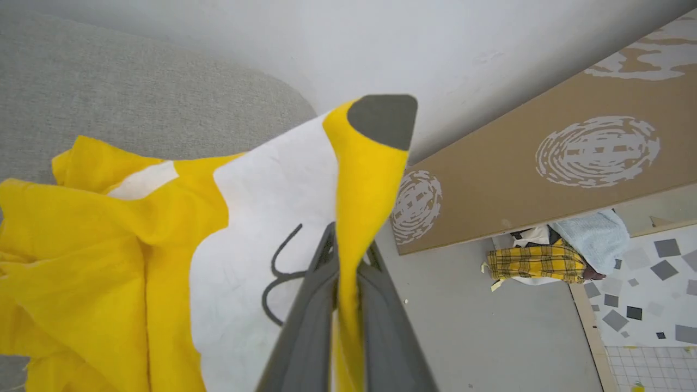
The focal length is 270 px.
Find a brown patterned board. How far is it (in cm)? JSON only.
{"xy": [544, 163], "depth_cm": 49.3}
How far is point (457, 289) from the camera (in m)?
0.95
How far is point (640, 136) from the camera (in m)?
0.39
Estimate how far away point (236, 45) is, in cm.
37.2
